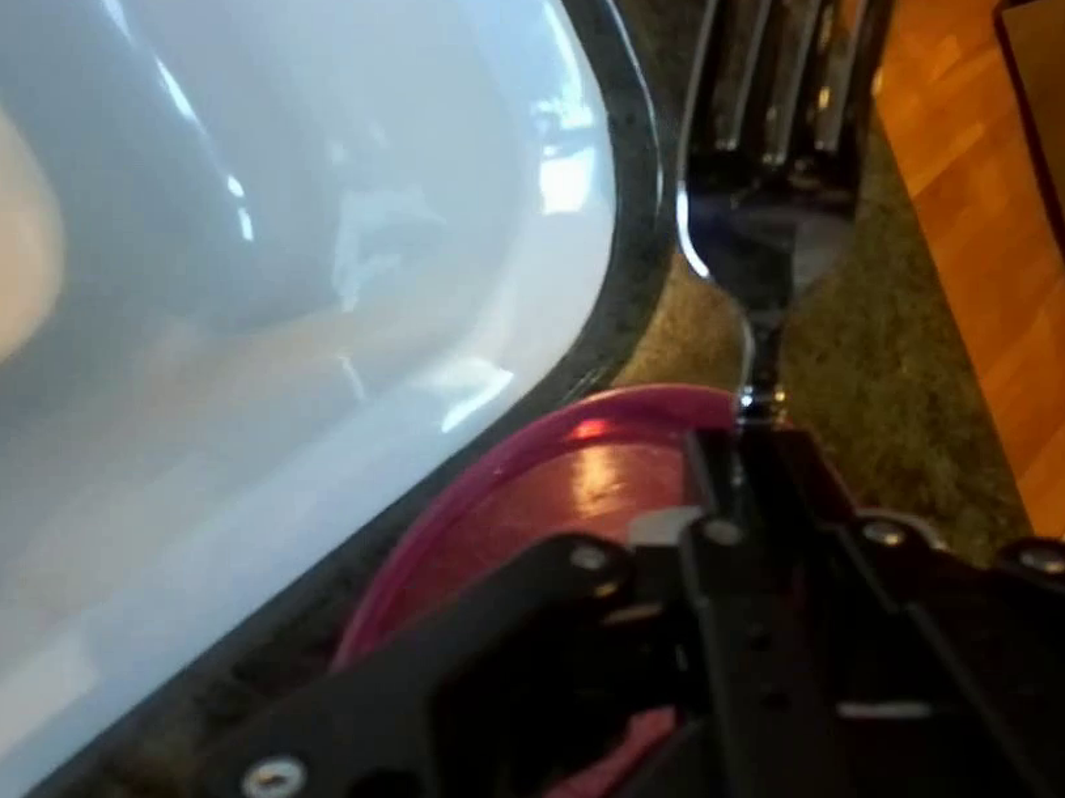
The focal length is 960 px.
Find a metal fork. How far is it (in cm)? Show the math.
Position in the image: (775, 126)
Opposite edges: (681, 144), (860, 181)
Size in pixels = √((860 − 681)² + (181 − 144)²) = 183 px
Physical size ≈ 3.0 cm
Distance from the camera = focal length × physical size / size in pixels = 960 × 3.0 / 183 = 15.7 cm
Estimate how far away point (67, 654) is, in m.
0.22
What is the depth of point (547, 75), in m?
0.28
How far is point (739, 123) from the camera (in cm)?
15.6
